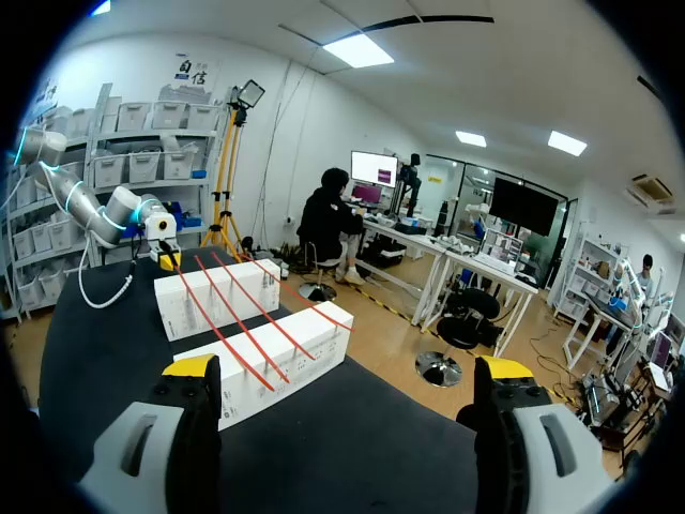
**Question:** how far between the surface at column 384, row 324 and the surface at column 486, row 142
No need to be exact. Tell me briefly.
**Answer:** Straight line: 4.1 metres.

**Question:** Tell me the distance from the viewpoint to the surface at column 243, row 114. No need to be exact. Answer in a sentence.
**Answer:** Its depth is about 1.5 metres.

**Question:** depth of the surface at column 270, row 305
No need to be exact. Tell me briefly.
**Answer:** Looks like 0.5 metres.

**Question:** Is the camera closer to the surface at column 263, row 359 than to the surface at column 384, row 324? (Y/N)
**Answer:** Y.

